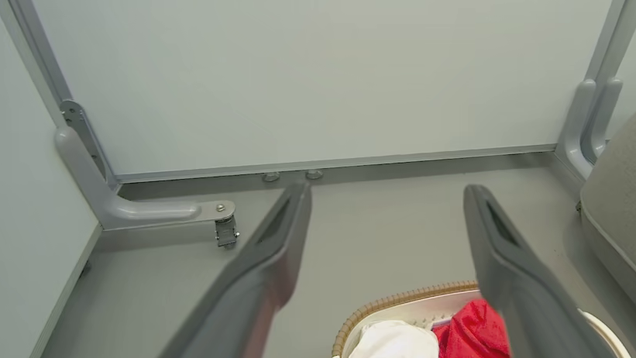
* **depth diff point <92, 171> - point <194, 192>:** -214 millimetres
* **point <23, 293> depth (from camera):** 485 millimetres
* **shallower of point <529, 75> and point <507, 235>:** point <507, 235>
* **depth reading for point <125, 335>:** 596 millimetres
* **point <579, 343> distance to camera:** 56 millimetres
